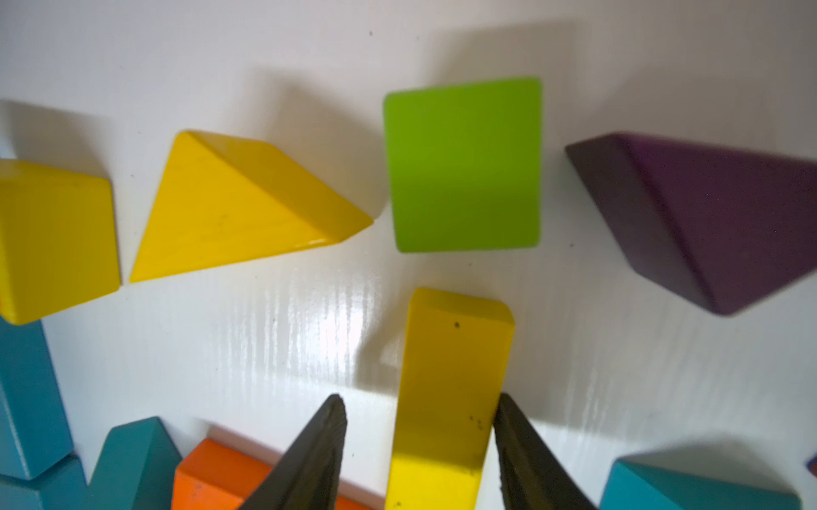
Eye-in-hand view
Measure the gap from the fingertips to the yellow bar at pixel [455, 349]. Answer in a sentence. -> Right now, the yellow bar at pixel [455, 349] is 3.1 centimetres from the gripper tips.
